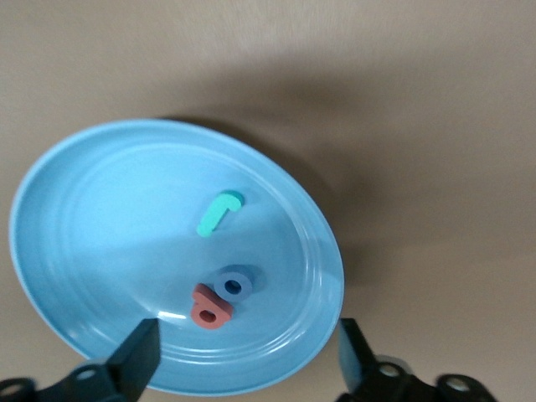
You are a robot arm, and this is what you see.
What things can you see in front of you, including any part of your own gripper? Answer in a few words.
Plate, three small shaped pieces, tabletop, two black gripper fingers
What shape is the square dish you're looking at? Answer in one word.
Round
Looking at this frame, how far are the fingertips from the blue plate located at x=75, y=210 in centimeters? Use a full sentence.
The straight-line distance between the gripper tips and the blue plate located at x=75, y=210 is 12.6 cm.
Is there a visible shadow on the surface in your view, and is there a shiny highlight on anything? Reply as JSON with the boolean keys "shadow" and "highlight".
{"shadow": true, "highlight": true}
